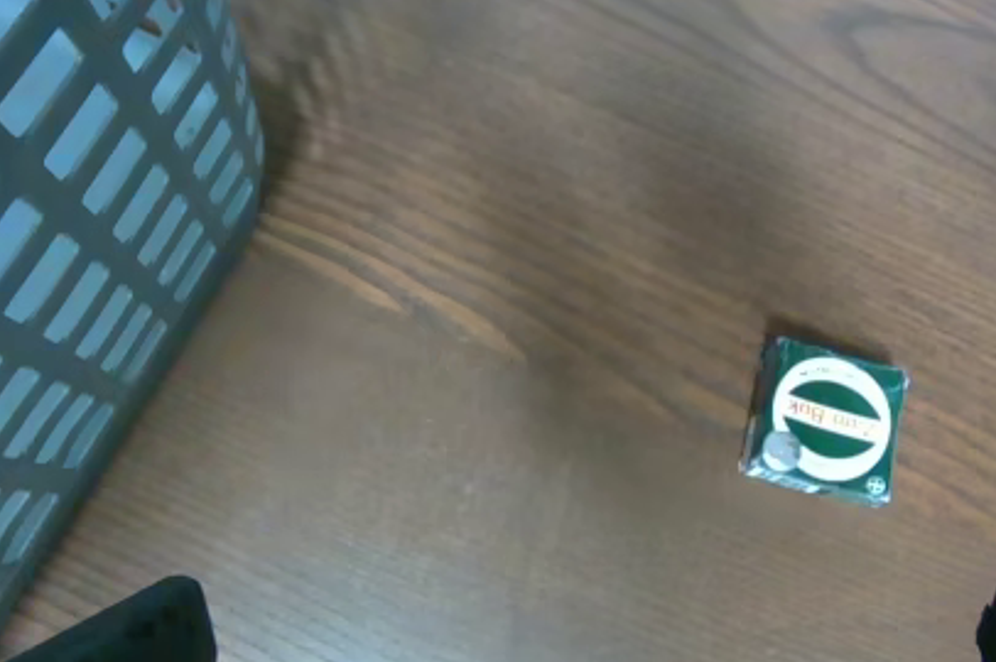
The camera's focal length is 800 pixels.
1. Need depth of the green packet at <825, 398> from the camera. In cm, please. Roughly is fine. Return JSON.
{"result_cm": 36}
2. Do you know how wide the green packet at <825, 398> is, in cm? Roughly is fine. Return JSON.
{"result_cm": 6}
